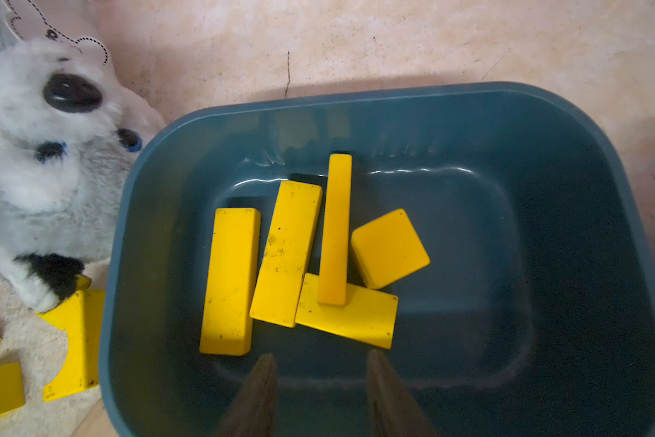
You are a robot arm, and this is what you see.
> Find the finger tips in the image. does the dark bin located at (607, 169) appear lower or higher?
Higher.
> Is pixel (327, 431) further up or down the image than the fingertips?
Down.
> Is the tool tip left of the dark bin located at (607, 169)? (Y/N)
Y.
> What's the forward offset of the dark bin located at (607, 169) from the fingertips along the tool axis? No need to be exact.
0.06 m.
